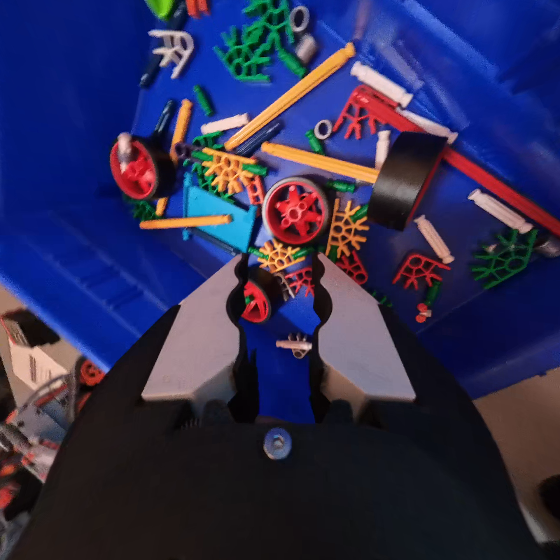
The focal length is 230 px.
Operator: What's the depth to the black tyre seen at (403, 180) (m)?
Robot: 0.099 m
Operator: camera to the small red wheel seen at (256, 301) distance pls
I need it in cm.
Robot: 18.9 cm
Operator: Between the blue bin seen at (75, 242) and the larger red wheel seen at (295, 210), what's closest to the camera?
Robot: the larger red wheel
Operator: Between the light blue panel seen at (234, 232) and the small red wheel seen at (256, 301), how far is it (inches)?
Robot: 2.2 in
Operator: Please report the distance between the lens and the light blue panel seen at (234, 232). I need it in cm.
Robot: 17.9 cm
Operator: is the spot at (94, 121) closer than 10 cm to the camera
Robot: no
